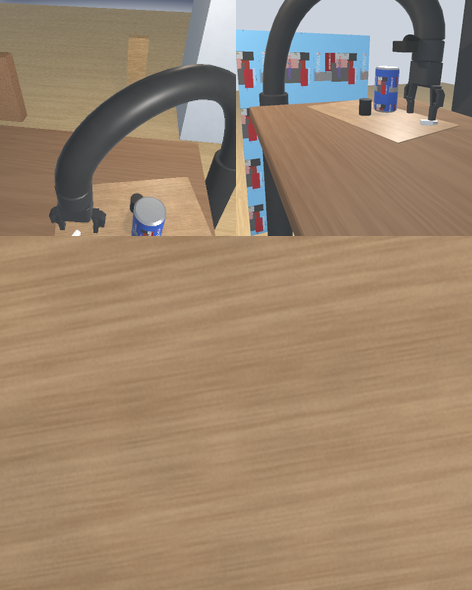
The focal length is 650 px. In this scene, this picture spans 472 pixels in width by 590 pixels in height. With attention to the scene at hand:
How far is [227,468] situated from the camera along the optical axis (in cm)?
16.4

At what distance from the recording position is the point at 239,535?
0.533 ft

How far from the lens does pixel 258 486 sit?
0.537ft

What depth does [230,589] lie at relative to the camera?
0.530 ft

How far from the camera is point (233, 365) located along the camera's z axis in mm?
166

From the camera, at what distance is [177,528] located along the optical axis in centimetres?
16.2

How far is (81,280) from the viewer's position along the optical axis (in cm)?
16.6

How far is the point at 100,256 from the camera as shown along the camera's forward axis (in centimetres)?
16.6

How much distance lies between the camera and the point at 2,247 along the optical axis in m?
0.17
